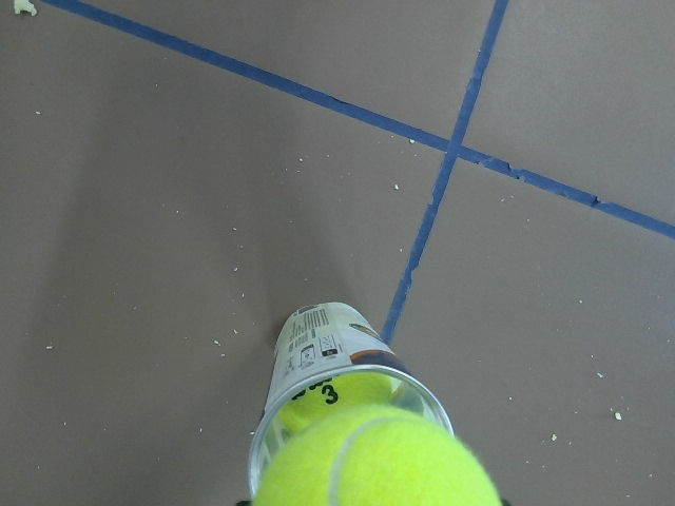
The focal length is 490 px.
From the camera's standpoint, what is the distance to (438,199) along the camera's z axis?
38.9 centimetres

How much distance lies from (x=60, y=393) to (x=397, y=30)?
1.254 feet

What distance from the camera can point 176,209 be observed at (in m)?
0.375

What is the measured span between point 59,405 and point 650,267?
0.484m

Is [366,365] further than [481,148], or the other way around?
[481,148]

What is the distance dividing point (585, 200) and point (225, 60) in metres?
0.307

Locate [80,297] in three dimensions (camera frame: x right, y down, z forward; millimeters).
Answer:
(-195, 33, 372)

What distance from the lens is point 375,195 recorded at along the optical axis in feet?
1.262

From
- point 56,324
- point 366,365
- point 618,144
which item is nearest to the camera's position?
point 366,365

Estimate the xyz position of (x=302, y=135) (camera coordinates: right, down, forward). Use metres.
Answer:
(-0.027, -0.093, 0.379)

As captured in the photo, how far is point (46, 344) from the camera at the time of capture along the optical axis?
14.64 inches

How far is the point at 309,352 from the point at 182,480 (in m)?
0.235

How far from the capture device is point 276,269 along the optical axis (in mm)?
381

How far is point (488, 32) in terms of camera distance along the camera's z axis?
15.22 inches

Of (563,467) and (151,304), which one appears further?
(563,467)

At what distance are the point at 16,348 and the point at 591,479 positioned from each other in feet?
1.549

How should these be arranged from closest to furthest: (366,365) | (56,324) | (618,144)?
(366,365)
(56,324)
(618,144)

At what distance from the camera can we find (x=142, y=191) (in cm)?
37.2

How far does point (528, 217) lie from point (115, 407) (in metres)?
0.358

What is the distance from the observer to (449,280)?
39.2 centimetres

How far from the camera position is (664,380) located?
1.342ft

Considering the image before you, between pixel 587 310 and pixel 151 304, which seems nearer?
pixel 151 304

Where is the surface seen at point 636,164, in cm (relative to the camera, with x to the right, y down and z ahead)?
(24.5, -7.4, 40.0)
